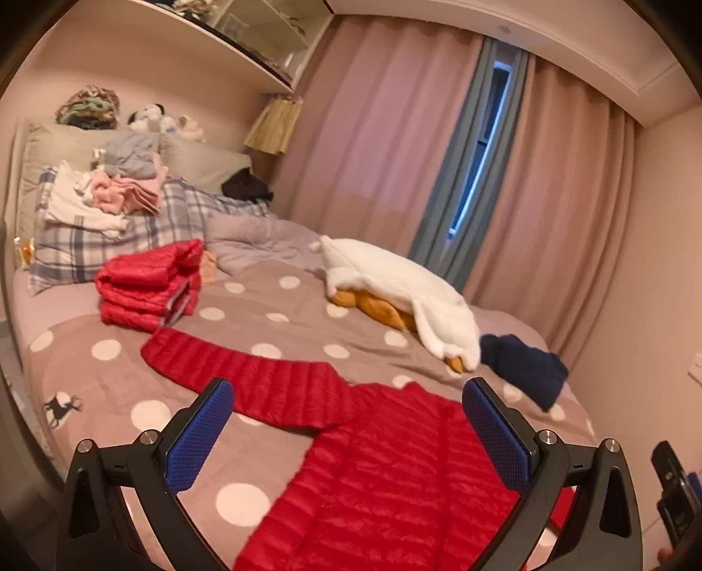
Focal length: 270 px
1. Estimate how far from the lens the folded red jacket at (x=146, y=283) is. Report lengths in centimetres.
46.0 cm.
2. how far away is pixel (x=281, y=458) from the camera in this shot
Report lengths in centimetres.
34.0 cm.
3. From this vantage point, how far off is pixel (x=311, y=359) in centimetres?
61.4 cm.
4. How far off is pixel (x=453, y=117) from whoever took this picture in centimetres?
119.3 cm.
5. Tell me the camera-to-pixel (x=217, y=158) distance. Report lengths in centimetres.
116.8 cm.
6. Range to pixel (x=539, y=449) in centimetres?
5.8 cm.
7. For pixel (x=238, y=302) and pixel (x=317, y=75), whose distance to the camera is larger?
Pixel (x=317, y=75).
